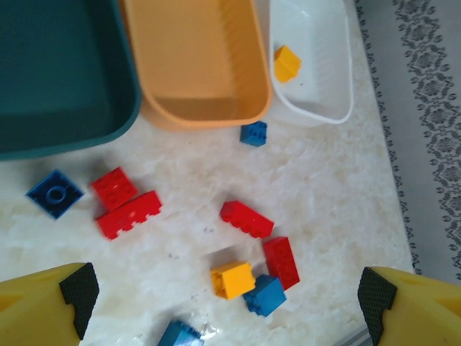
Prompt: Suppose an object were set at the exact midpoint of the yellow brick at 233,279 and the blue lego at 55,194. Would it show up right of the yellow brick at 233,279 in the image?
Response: No

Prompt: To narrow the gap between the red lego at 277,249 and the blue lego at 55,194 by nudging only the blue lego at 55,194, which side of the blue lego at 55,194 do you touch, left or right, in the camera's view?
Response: Left

